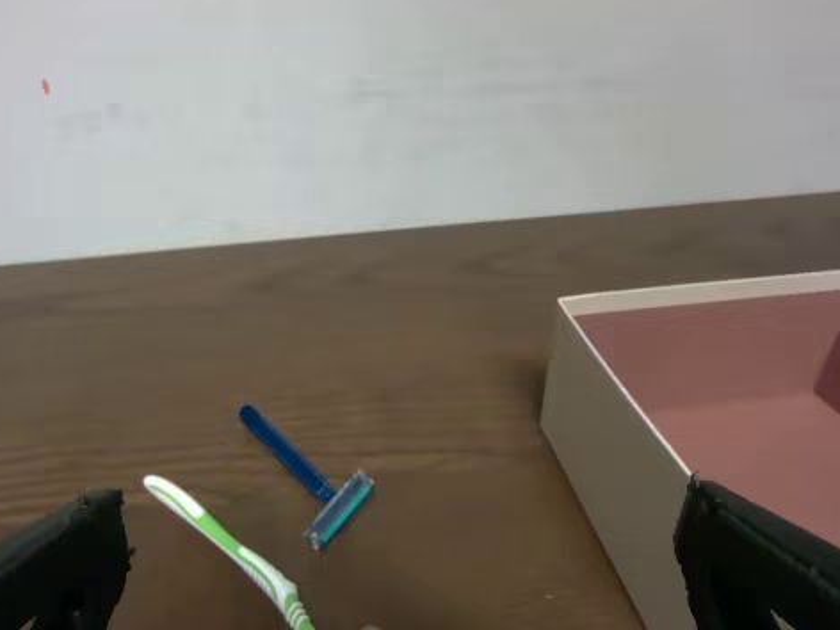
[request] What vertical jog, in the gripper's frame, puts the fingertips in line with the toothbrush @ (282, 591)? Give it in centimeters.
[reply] down 15
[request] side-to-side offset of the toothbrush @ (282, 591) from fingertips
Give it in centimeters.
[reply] left 5
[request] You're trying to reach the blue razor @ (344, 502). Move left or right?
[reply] left
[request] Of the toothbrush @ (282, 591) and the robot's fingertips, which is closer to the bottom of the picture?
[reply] the toothbrush @ (282, 591)
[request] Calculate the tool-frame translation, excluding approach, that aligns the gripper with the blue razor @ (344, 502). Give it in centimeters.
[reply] left 2 and down 15
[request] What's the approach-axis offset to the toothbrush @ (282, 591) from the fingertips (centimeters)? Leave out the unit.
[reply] 10
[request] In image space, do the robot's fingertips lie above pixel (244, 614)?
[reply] yes
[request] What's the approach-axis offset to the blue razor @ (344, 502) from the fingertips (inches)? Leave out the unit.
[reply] 6
